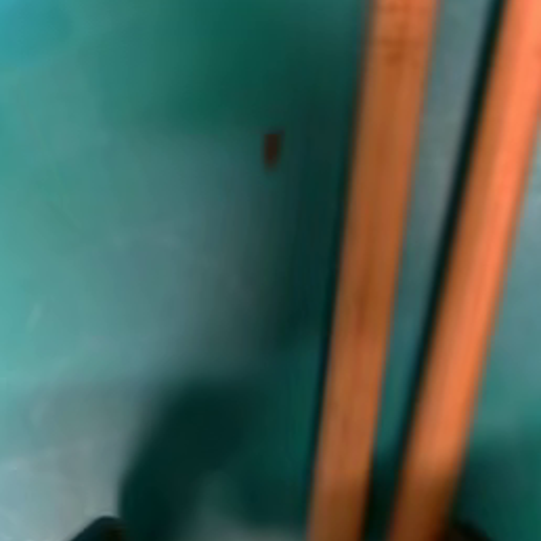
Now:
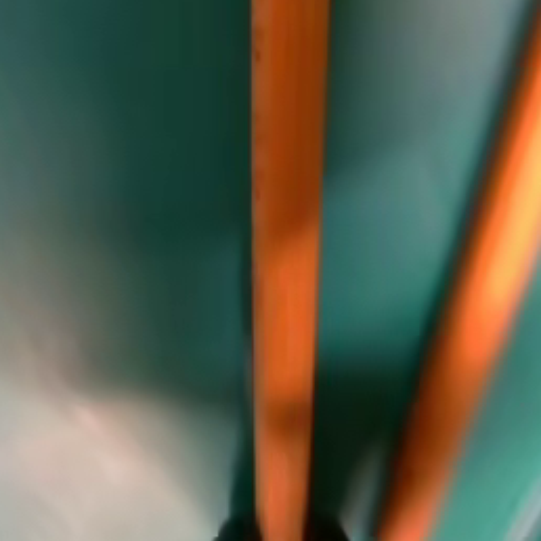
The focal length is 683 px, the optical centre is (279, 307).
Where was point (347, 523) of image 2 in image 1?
on the gripper
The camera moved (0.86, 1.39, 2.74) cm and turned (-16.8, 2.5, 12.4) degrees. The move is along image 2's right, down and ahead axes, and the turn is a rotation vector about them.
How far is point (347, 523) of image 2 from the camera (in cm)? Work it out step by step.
Same point in image 1: it moves with the camera, so can't triangulate
Depth ≈ 9.8 cm
